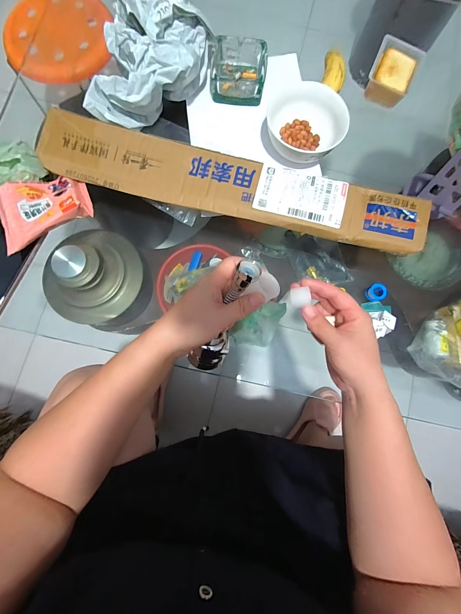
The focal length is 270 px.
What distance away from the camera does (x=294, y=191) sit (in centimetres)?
38.7

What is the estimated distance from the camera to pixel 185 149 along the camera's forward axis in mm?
392

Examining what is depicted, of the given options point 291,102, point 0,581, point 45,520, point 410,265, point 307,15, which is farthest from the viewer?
point 307,15

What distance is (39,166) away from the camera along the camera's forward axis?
1.282ft

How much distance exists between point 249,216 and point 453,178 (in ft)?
0.963

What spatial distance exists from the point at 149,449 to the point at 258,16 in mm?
1477

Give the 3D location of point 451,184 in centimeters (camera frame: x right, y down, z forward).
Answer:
(31.8, -17.7, 38.3)

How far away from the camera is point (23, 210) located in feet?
1.243

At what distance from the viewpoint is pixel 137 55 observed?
1.157 ft

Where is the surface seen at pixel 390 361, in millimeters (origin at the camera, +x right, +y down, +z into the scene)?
(412, 141, 684)

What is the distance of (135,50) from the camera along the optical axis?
1.153 feet

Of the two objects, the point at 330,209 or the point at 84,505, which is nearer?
the point at 84,505

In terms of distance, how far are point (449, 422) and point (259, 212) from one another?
984 millimetres

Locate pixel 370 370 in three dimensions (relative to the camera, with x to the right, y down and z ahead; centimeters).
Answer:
(14.7, 6.7, 27.9)

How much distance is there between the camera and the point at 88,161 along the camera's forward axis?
39.6 centimetres

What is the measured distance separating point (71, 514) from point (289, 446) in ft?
1.066

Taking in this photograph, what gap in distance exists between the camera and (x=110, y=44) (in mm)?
402

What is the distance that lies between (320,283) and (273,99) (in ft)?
1.081

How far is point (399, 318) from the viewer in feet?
2.010

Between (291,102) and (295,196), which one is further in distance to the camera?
(291,102)

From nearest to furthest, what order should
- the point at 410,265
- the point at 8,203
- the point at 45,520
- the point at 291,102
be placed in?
the point at 45,520, the point at 8,203, the point at 291,102, the point at 410,265

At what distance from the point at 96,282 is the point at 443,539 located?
1.796ft

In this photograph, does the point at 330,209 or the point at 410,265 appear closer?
the point at 330,209
